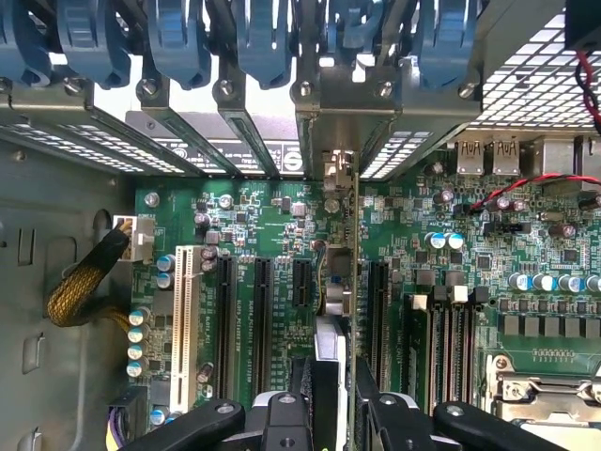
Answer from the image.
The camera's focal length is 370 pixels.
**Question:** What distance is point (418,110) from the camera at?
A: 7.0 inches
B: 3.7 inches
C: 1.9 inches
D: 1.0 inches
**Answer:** B

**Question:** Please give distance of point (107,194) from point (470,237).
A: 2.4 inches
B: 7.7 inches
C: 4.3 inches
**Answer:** B

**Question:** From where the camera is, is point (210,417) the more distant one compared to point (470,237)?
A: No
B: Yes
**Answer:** A

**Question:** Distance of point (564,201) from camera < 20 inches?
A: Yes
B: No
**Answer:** A

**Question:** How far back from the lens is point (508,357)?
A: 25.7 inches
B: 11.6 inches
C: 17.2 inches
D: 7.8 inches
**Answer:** D

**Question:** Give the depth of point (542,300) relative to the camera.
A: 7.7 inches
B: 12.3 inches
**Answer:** A

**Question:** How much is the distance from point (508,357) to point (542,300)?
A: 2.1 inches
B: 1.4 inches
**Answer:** B

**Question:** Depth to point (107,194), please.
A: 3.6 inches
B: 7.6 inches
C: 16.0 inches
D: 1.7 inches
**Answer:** B

